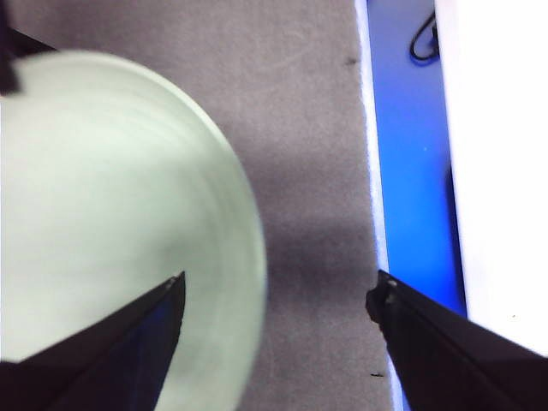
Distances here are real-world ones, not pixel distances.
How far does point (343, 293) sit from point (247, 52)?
0.197 m

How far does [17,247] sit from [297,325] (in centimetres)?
17.9

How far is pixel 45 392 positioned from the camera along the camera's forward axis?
0.210 feet

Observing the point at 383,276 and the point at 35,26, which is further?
the point at 35,26

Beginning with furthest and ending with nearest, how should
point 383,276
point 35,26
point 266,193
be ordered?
1. point 35,26
2. point 266,193
3. point 383,276

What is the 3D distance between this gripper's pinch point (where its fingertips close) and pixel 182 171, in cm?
10.9

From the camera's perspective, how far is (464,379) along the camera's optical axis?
8.0 cm

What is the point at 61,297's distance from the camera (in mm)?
216

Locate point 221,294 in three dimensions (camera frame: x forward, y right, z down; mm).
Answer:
(215, -33, 49)

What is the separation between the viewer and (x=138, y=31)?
0.350 metres

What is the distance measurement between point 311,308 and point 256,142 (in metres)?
0.129

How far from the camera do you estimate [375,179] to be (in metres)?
0.263

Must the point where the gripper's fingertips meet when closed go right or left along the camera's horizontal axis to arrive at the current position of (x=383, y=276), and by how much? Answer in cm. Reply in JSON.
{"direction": "right", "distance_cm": 3.3}

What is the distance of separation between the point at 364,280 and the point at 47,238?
0.195 metres

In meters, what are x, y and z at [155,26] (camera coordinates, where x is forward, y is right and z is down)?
(0.343, -0.110, -0.157)

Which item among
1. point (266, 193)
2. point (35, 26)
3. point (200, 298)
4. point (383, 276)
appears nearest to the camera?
point (383, 276)

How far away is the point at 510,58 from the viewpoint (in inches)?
9.26

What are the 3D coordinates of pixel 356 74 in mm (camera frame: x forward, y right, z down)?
(273, 53, -93)

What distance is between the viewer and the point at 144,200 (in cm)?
21.5

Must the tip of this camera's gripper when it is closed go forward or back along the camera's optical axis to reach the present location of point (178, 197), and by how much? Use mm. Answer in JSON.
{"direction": "forward", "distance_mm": 83}

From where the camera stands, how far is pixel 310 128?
0.924 feet

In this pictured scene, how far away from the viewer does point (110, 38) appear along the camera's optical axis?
36.0 cm

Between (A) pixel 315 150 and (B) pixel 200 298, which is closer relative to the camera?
(B) pixel 200 298

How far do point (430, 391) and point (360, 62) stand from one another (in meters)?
0.231

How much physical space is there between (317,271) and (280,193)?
0.062 m

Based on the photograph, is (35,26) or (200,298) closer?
(200,298)

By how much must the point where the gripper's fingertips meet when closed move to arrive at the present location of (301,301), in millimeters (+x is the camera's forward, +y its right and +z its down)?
(140, 15, 40)
